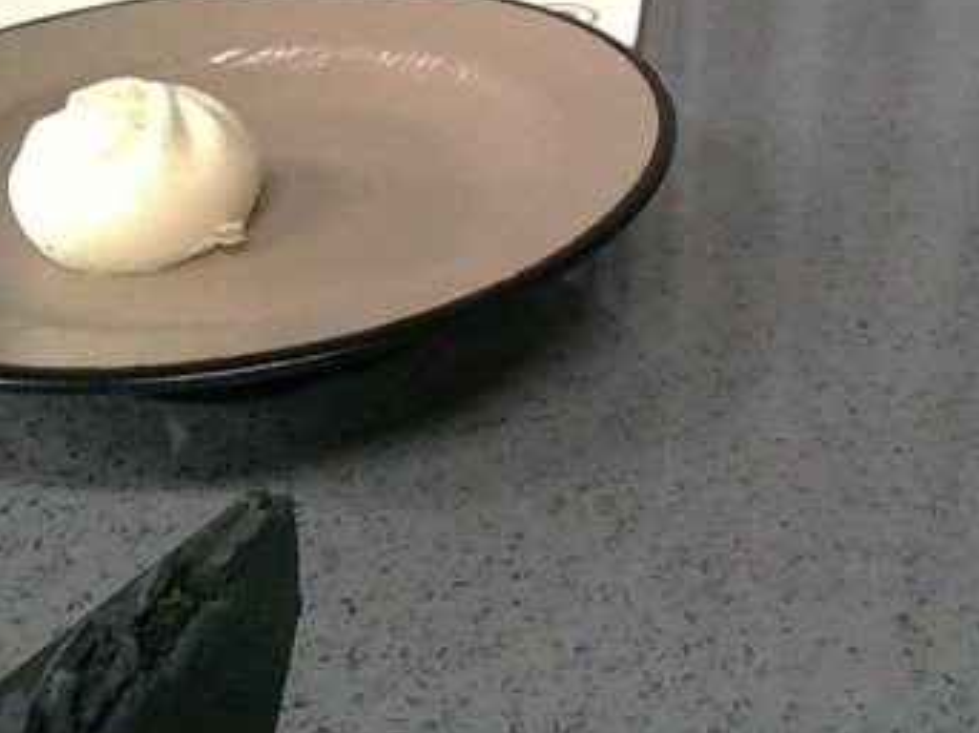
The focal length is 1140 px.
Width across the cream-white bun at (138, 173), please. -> 58 mm
